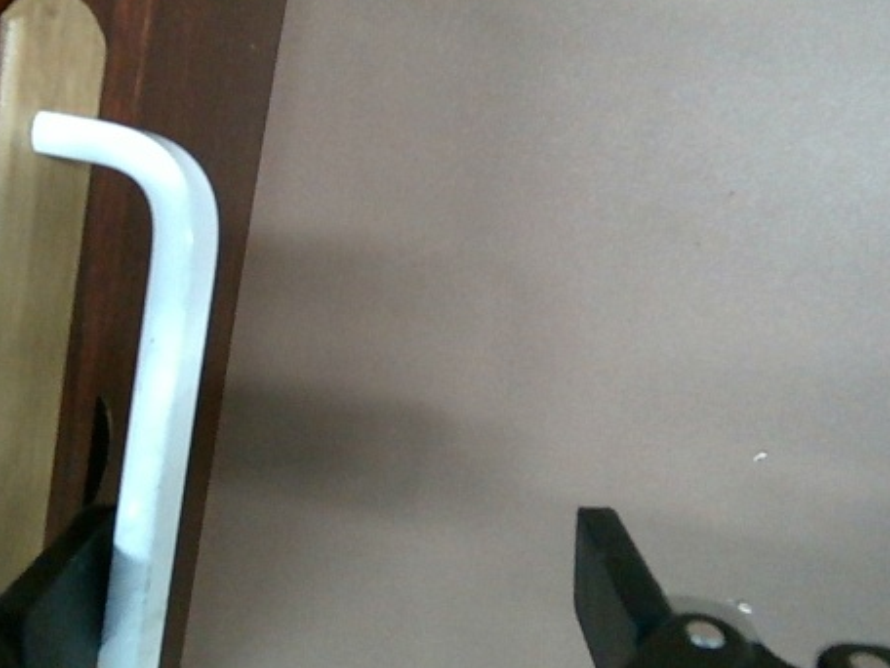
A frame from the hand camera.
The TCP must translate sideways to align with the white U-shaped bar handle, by 28 millimeters to the left.
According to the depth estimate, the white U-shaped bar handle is 129 millimeters from the camera.
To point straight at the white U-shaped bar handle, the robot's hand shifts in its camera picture up.
